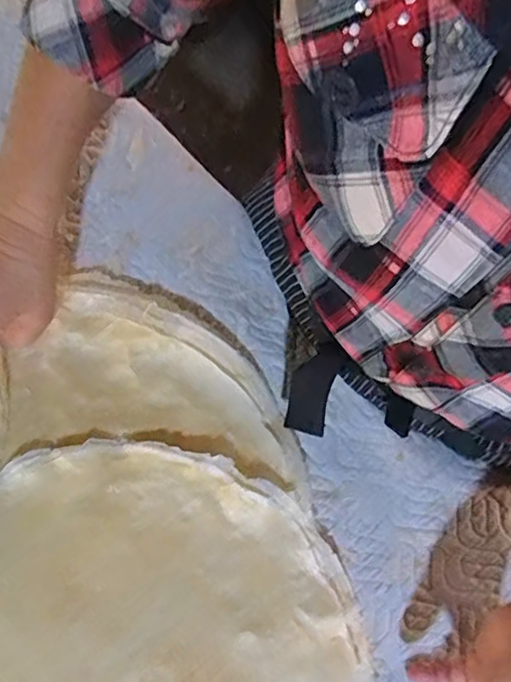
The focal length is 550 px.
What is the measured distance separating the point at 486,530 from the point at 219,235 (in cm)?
33.4

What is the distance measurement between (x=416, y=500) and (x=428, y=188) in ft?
0.974

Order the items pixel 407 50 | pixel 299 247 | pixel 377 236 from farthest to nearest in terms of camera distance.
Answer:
pixel 299 247
pixel 377 236
pixel 407 50

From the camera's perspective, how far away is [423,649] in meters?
0.399

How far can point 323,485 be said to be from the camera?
1.457 feet

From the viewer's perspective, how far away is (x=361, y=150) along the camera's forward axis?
0.226 metres

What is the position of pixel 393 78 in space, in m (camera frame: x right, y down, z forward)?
(0.042, -0.080, 0.201)

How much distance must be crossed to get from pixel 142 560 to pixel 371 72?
0.335m

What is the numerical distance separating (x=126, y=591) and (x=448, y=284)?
12.04 inches

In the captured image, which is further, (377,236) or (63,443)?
(63,443)

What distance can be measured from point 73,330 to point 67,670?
0.264 meters

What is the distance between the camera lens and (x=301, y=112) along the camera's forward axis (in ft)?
0.802

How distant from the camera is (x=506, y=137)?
7.18 inches

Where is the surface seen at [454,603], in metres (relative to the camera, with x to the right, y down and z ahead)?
(0.155, 0.206, 0.415)

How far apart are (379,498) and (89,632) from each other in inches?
9.84

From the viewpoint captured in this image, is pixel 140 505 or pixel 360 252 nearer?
pixel 360 252

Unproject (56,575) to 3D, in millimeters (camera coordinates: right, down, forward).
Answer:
(-151, 178, 382)

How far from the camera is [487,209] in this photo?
204mm

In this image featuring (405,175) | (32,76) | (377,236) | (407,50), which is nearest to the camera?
(407,50)

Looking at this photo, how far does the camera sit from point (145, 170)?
1.751 feet

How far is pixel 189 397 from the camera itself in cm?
44.2

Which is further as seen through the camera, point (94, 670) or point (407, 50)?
point (94, 670)

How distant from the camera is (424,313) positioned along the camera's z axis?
0.857ft
